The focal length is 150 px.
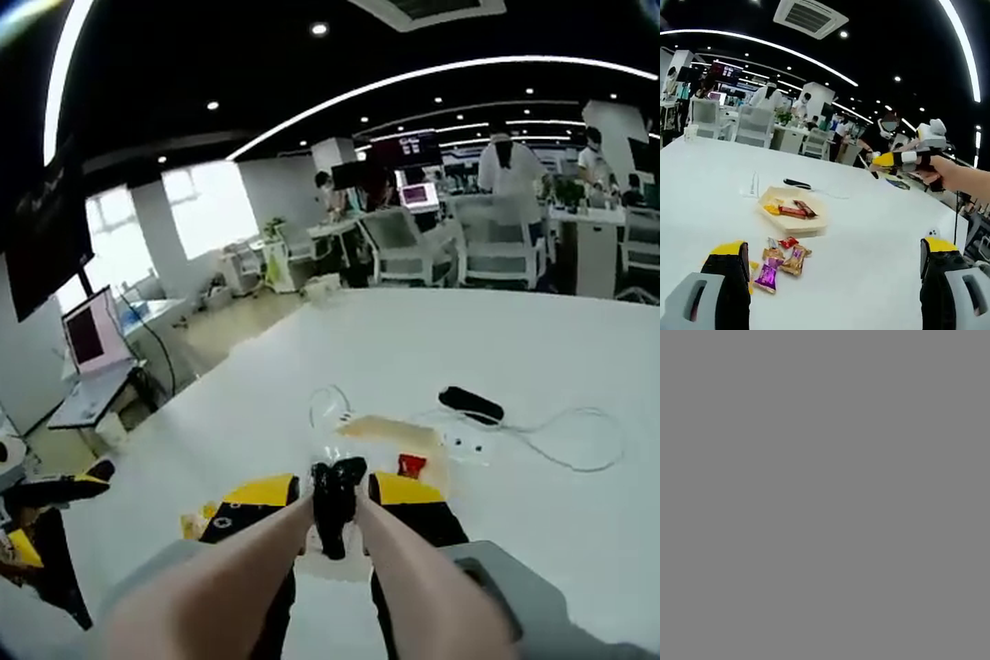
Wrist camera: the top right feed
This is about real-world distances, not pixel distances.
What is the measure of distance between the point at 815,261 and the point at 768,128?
1.743 m

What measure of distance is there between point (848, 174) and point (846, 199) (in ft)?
1.404

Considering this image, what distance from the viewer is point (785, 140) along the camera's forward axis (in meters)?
2.806

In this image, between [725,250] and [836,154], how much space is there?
473.7 cm

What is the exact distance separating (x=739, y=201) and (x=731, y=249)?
1.206 ft

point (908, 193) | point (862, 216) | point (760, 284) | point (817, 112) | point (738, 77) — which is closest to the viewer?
point (760, 284)

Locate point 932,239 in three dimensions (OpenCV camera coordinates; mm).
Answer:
(79, 55, 83)

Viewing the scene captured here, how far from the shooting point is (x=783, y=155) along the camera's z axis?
3.263ft

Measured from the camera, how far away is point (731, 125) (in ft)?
5.104

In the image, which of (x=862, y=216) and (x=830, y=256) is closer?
(x=830, y=256)

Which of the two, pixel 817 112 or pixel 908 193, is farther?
pixel 817 112

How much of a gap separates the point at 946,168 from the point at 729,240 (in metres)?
0.489

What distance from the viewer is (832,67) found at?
10.970ft

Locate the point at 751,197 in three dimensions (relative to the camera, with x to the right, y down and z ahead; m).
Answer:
(-0.232, 0.099, 0.432)

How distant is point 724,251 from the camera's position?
7.2cm

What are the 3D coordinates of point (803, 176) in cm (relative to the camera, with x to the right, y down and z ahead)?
(-10.9, 5.8, 76.5)

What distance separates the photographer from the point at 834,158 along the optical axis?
472.5cm

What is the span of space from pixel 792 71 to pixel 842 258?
6088 millimetres

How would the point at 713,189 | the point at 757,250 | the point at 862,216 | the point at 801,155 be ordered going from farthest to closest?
the point at 801,155, the point at 862,216, the point at 713,189, the point at 757,250

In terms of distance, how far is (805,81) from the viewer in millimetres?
5495

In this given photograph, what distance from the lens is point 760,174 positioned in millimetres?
605

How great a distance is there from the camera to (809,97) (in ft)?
12.858
